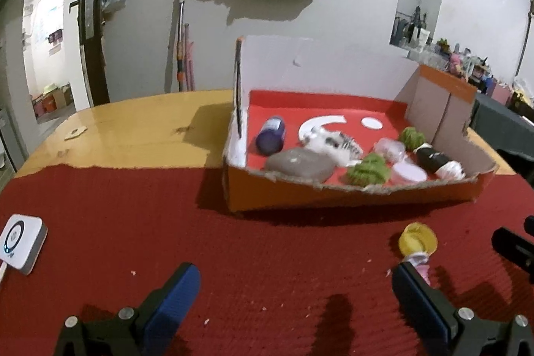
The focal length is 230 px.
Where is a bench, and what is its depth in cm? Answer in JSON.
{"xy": [124, 116], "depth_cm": 30.1}
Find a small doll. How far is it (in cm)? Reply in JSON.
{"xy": [416, 245], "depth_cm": 16.2}
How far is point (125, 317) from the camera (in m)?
0.057
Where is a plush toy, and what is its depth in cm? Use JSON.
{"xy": [335, 143], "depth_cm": 24.1}
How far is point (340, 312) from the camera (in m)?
0.127
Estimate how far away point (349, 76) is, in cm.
30.2
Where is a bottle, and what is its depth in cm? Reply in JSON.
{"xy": [271, 133], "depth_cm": 21.1}
